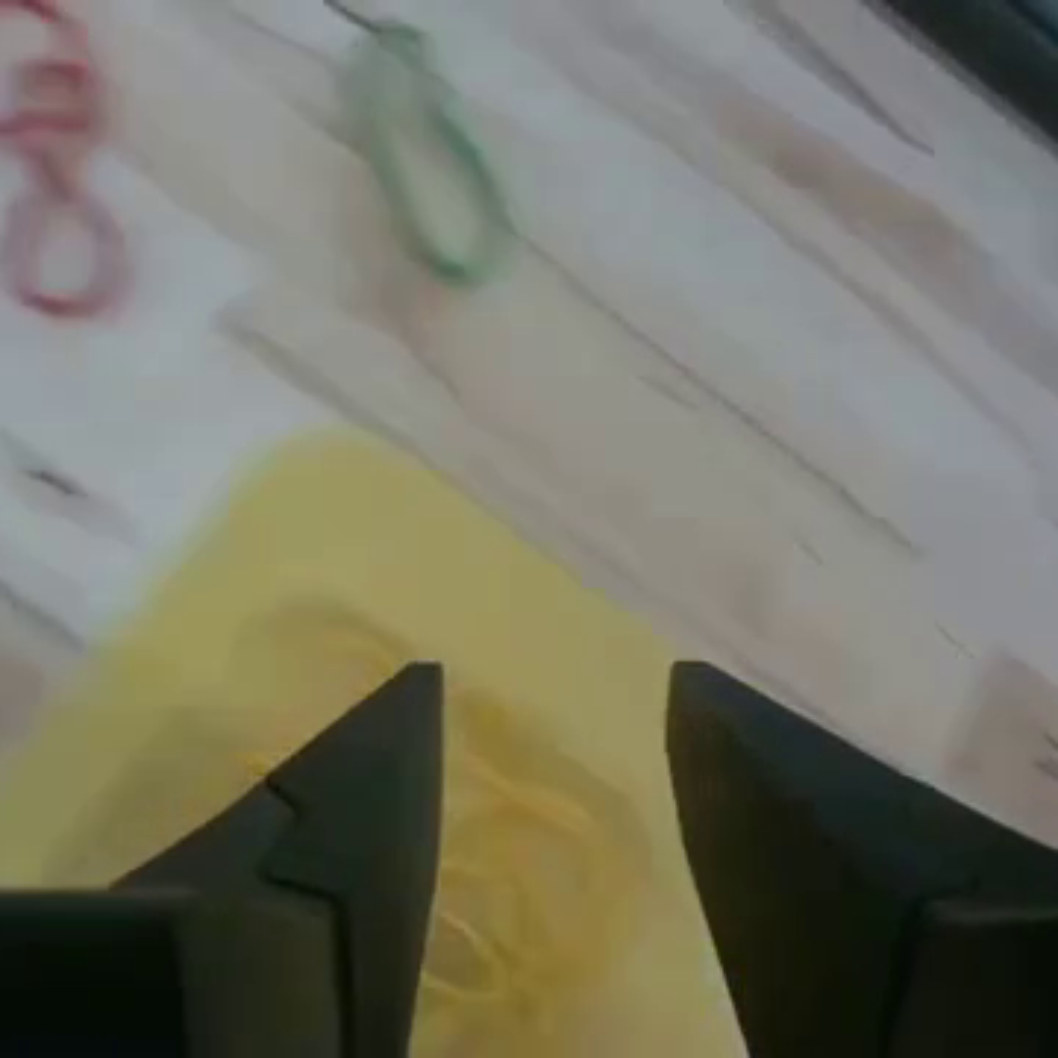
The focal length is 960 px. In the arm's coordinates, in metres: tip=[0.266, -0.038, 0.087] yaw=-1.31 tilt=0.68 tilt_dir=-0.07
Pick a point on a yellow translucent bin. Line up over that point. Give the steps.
Yellow translucent bin: pixel (351, 574)
Going straight down, the gripper lands at: (389, 748)
Error right in the picture ≈ -0.009 m
Error up in the picture ≈ 0.039 m
Picture right, in the arm's axes = (cos(yaw), sin(yaw)) = (cos(-1.31), sin(-1.31)) = (0.258, -0.966)
Picture up, in the arm's axes = (-sin(yaw), cos(yaw)) = (0.966, 0.258)
Move = error right × picture right + error up × picture up = -0.009 × (0.258, -0.966) + 0.039 × (0.966, 0.258) = (0.035, 0.019) m
New position = tip + move = (0.266, -0.038) + (0.035, 0.019) = (0.301, -0.019) m
Distance to move = √(0.035² + 0.019²) = 0.040 m
Already lined up (within 0.02 m)? 0.040 ≥ 0.02, so no
